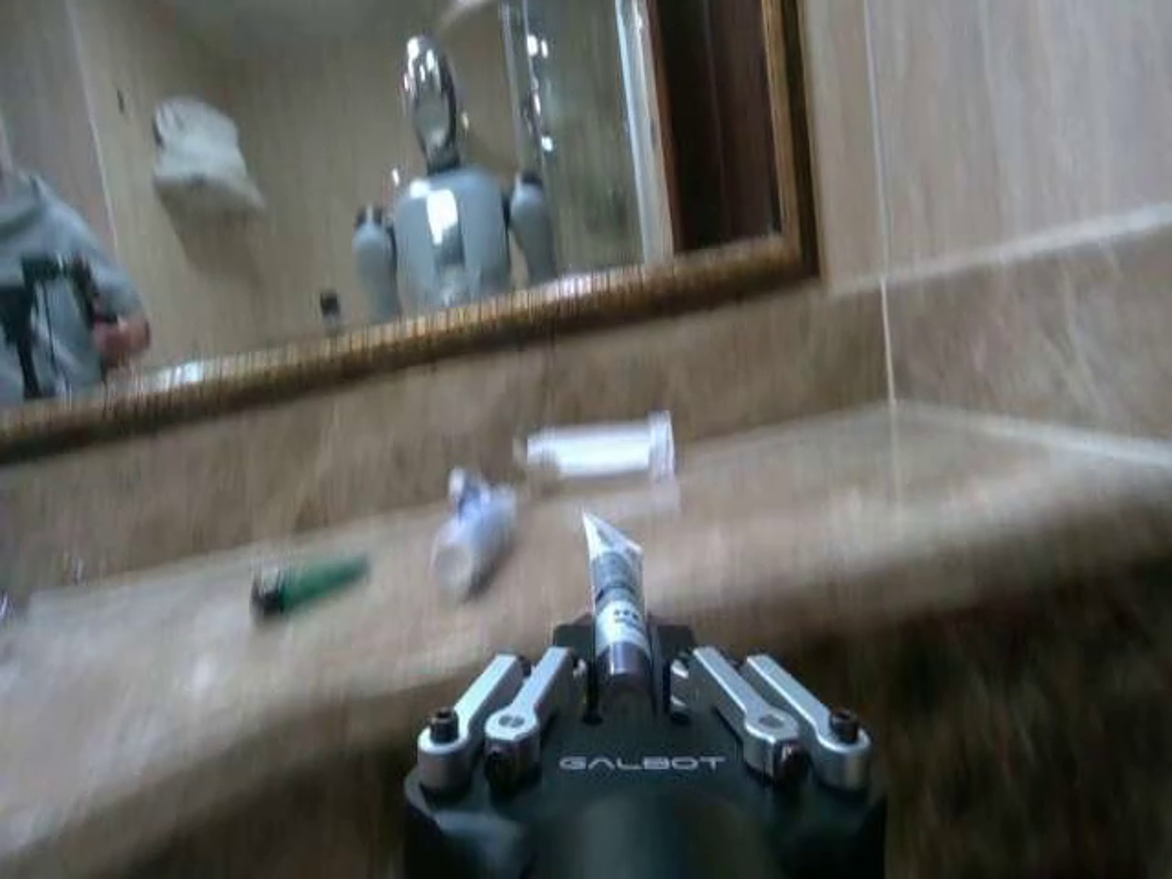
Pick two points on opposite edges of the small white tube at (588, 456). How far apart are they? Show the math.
Real span: about 17.6 cm
Endpoints: (524, 466), (673, 445)
Span in the image = sqrt((673 - 524)^2 + (466 - 445)^2) = 150 px
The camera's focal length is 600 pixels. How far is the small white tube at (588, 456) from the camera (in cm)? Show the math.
Distance from the camera = focal length * real span / span in the image = 600 * 17.6 / 150 = 70.4 cm
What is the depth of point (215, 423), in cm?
72.4
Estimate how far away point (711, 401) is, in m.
0.750
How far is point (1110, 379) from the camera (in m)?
0.447
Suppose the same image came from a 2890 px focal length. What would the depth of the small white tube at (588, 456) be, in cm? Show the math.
Distance from the camera = focal length * real span / span in the image = 2890 * 17.6 / 150 = 339.1 cm
